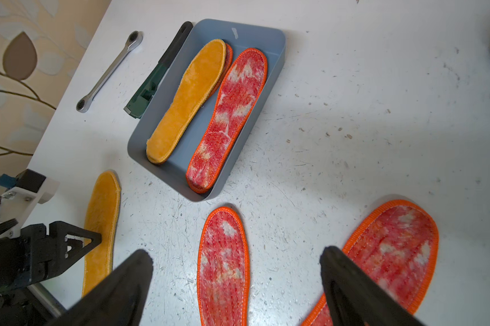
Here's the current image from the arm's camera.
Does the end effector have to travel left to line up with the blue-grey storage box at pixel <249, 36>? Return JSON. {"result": false}
